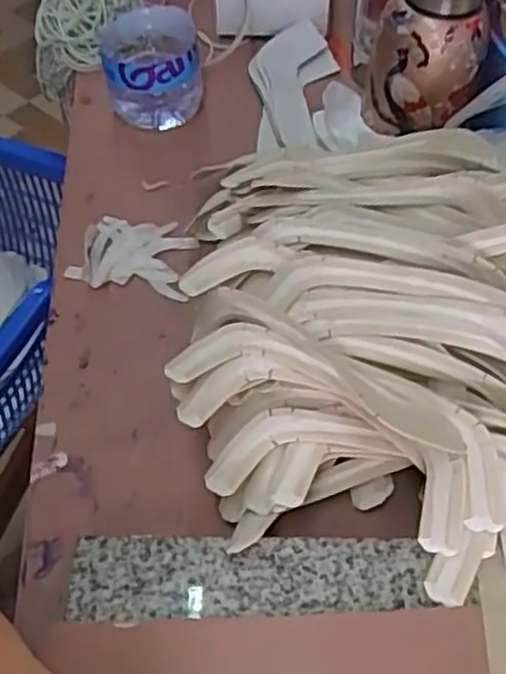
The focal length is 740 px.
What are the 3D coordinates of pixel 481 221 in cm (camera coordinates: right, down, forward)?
(11.6, -5.8, 37.7)

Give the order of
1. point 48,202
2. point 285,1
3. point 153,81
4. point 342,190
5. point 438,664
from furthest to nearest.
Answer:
point 48,202
point 285,1
point 153,81
point 342,190
point 438,664

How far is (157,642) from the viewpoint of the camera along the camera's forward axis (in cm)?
30.7

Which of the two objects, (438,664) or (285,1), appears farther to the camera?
(285,1)

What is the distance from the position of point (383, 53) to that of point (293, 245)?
0.179m

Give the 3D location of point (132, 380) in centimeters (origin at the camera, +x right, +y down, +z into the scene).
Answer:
(-7.0, 2.6, 42.6)

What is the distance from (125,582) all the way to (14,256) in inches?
20.41

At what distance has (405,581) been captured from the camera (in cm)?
32.4

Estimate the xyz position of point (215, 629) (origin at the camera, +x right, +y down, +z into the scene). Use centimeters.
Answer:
(-1.6, 12.5, 31.0)

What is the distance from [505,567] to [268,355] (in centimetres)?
14.5

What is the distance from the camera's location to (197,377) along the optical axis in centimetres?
34.6

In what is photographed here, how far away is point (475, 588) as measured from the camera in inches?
12.59

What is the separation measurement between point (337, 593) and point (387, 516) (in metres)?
0.059

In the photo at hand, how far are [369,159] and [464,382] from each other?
15.5 cm

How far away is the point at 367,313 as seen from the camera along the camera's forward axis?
1.197 ft

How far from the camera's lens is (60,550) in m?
0.364

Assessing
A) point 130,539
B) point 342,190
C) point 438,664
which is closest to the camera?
point 438,664

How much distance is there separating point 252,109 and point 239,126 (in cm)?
1.8

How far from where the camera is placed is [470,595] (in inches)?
12.54

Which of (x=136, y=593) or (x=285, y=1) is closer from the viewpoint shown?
(x=136, y=593)

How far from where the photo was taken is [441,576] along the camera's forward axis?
1.054ft

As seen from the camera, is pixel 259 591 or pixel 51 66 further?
pixel 51 66

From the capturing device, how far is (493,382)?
0.345 metres
